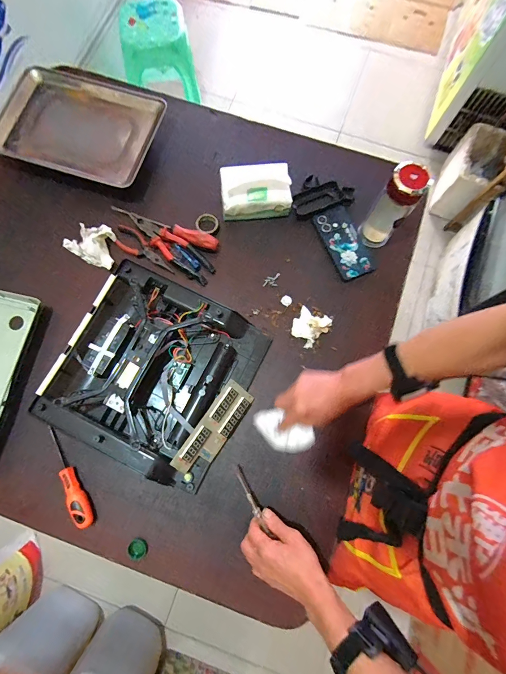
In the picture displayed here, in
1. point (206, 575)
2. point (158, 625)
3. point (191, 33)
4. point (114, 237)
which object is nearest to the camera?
point (206, 575)

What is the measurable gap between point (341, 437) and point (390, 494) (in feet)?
0.61

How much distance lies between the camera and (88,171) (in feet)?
2.21

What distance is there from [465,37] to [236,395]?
7.544 ft

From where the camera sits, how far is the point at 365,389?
497 millimetres

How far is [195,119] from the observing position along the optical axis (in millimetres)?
775

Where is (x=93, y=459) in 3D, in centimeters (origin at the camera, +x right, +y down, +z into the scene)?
(-29.0, 22.3, 54.7)

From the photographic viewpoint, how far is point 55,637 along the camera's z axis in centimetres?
98.0

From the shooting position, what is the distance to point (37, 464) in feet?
1.79

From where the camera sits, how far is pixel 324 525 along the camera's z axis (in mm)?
545

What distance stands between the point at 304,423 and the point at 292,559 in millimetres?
209

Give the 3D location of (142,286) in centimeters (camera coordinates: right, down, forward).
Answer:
(-21.6, -9.6, 61.7)

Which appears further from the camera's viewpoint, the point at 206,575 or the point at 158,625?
the point at 158,625

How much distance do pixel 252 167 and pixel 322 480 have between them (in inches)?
24.72

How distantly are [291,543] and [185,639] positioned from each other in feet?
3.47

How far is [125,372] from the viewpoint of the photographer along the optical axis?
1.746ft

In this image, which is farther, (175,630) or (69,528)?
(175,630)

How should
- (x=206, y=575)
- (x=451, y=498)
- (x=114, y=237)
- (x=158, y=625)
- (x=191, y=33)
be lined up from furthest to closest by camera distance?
(x=191, y=33), (x=158, y=625), (x=114, y=237), (x=206, y=575), (x=451, y=498)

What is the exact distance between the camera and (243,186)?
2.156 feet

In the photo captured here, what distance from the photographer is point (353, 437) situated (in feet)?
1.99

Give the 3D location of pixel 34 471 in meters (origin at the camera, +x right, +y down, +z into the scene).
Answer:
(-0.400, 0.246, 0.542)

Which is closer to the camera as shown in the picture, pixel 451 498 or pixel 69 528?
pixel 451 498

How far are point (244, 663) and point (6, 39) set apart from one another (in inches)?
88.47
